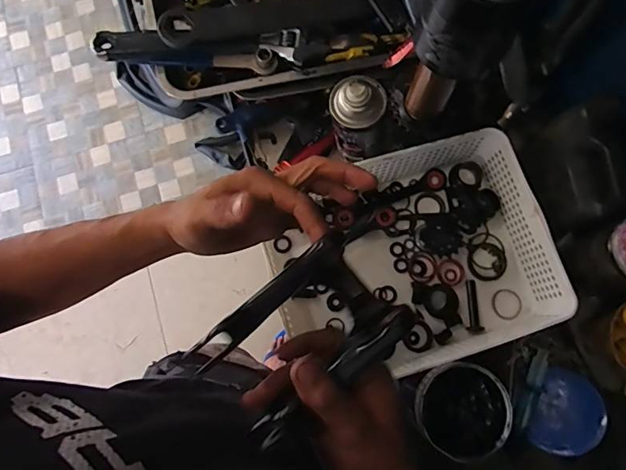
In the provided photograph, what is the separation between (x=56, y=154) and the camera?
1.552 metres

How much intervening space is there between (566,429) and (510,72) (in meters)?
0.455

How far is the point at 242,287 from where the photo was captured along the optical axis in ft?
4.757

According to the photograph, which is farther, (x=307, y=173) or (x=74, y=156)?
(x=74, y=156)

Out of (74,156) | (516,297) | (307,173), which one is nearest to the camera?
(307,173)

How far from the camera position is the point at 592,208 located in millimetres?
480

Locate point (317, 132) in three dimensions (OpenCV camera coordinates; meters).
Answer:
(0.007, -0.148, 0.653)

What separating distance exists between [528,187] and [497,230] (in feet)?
0.257

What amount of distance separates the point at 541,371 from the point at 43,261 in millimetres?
557

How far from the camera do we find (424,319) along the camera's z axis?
573 mm

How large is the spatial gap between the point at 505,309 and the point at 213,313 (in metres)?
1.037

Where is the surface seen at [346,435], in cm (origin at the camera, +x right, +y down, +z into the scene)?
(2.3, 13.6, 30.6)

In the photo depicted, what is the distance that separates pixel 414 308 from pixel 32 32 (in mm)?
1799

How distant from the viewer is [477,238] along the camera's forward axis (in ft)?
1.956

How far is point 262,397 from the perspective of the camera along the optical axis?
345 mm

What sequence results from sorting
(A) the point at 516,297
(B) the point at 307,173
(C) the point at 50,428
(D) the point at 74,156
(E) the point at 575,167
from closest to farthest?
(C) the point at 50,428 → (B) the point at 307,173 → (E) the point at 575,167 → (A) the point at 516,297 → (D) the point at 74,156

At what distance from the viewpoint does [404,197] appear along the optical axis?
604mm

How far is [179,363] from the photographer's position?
602 millimetres

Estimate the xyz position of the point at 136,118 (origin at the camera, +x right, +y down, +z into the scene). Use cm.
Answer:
(-61.8, -40.9, 158.4)

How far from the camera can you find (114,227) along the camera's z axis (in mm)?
381

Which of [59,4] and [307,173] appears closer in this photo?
[307,173]

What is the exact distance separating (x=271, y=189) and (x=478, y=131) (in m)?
0.332

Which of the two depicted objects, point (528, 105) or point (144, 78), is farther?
point (144, 78)
